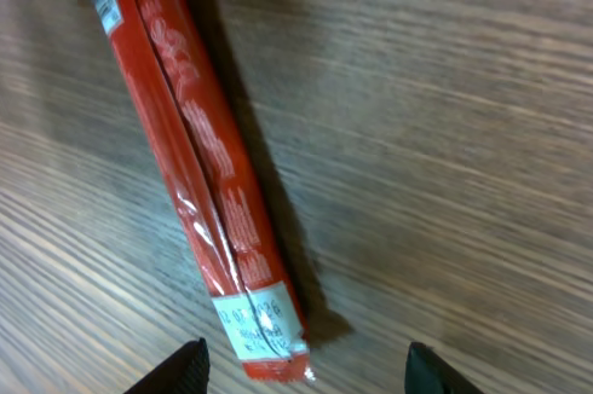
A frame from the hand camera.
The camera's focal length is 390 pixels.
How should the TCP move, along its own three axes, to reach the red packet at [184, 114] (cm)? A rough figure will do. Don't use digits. Left three centimetres / up five centimetres / forward three centimetres.
